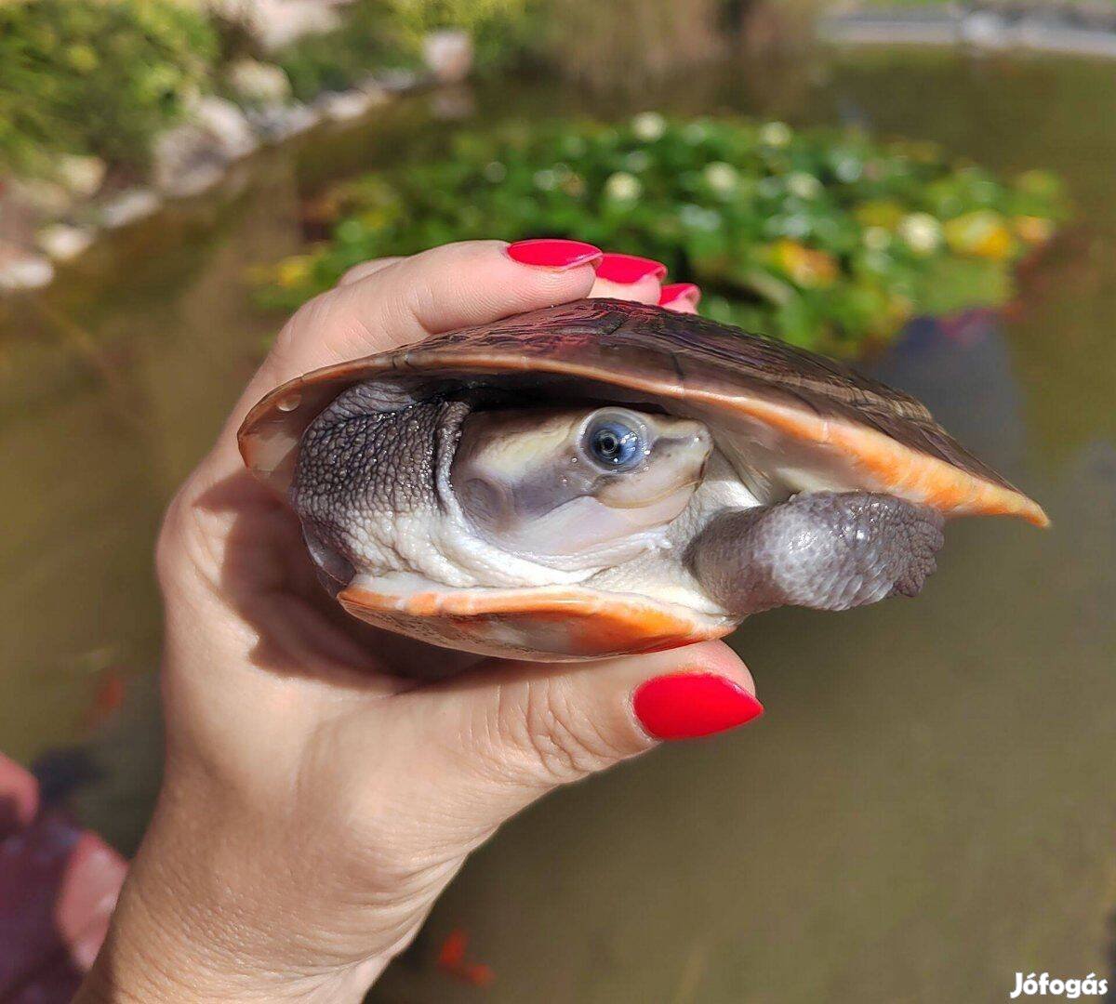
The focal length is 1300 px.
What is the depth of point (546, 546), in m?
0.209
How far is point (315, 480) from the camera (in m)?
0.219
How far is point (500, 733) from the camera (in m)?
0.223
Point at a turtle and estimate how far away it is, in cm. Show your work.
Pixel: (607, 483)
Endpoints: (245, 461), (1042, 511)
Apparent size = √((1042 - 245)² + (511 - 461)²) = 799 px
Real size ≈ 12.7 cm
Distance from the camera = focal length × real size / apparent size = 1300 × 12.7 / 799 = 20.7 cm
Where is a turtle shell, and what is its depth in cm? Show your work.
Pixel: (663, 377)
Endpoints: (239, 439), (1031, 500)
Apparent size = √((1031 - 239)² + (500 - 439)²) = 794 px
Real size ≈ 12.3 cm
Distance from the camera = focal length × real size / apparent size = 1300 × 12.3 / 794 = 20.1 cm
